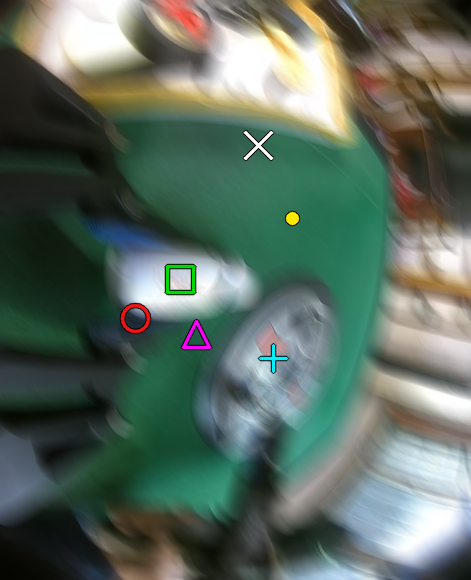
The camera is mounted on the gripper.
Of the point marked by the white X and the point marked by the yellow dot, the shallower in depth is the point marked by the white X.
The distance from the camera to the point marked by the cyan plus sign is 20.6 cm.
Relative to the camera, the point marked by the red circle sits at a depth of 9.0 cm.
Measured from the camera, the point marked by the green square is 10.1 cm away.
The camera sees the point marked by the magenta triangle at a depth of 14.9 cm.
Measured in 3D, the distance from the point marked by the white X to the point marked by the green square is 12.8 cm.
